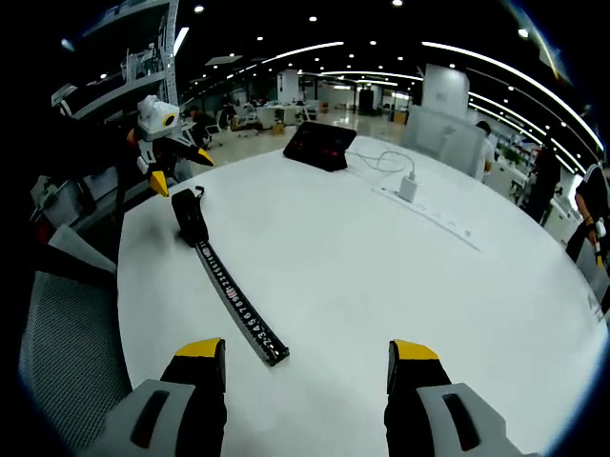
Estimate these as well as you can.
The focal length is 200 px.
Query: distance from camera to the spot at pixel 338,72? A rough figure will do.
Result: Somewhere near 447 cm.
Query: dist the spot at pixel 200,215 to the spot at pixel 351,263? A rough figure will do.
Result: Roughly 26 cm in a straight line.
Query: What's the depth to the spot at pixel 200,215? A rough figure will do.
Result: 31 cm from the camera.
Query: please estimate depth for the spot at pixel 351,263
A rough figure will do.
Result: Roughly 28 cm.
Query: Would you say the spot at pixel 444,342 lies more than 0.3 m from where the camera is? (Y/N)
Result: N
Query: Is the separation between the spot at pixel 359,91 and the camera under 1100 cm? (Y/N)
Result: Y
